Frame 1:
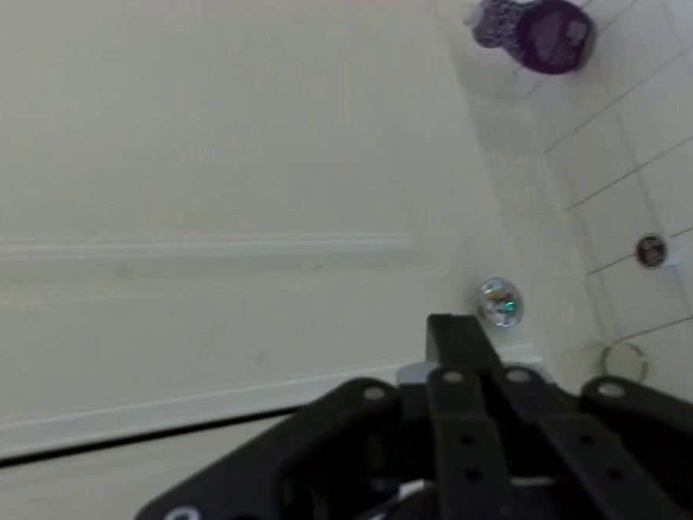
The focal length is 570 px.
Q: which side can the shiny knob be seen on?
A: Right
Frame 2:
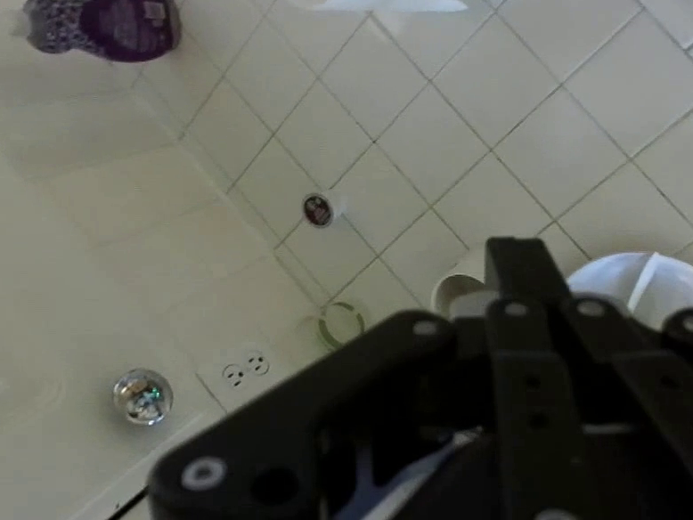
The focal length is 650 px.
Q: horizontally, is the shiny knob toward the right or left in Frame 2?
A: Left
